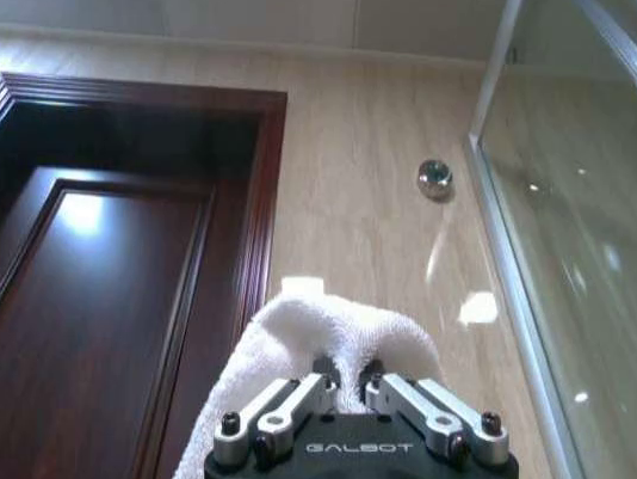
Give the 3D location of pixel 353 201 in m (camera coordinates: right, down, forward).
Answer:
(0.090, -0.072, 0.975)

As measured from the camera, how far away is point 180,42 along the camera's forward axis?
1.338 meters

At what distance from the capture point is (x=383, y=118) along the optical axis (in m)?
1.171

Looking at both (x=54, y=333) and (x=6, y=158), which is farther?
(x=6, y=158)

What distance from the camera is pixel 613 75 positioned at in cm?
60.7

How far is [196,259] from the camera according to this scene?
984 mm

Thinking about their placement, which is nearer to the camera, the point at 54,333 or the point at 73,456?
the point at 73,456

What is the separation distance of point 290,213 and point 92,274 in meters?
0.492

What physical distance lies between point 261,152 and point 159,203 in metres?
0.314

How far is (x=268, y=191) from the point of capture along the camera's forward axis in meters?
0.957

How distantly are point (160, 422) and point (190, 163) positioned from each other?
1.980 feet

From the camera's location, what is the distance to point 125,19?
1302mm

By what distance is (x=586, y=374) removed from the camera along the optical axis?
0.641 meters

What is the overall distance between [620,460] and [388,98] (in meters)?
0.914

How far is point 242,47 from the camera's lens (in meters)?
1.342

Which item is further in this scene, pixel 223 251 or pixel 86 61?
pixel 86 61

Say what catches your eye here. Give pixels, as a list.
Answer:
- shower glass [610, 249]

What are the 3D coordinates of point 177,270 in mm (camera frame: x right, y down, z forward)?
(-346, 57, 962)
